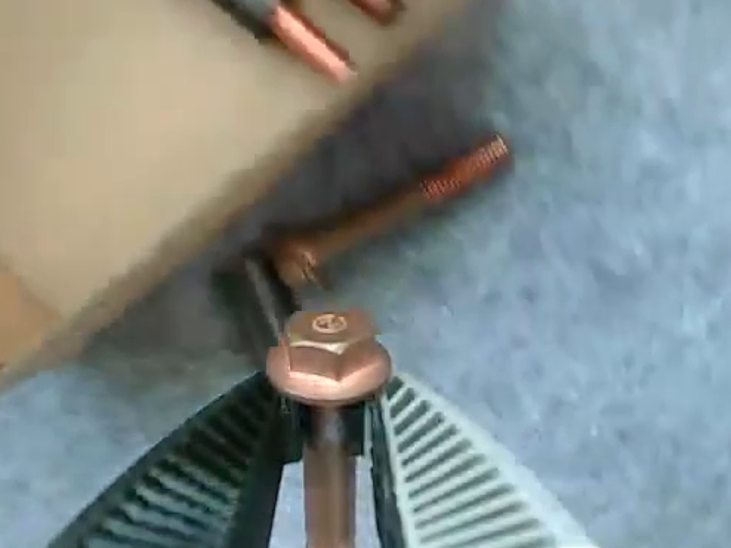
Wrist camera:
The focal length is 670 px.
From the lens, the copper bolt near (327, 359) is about 10.8 centimeters away.
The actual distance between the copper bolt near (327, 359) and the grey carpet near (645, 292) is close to 12.0 centimeters.
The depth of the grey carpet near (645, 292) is 19.3 centimeters.
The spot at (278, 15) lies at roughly 16.5 centimeters from the camera.
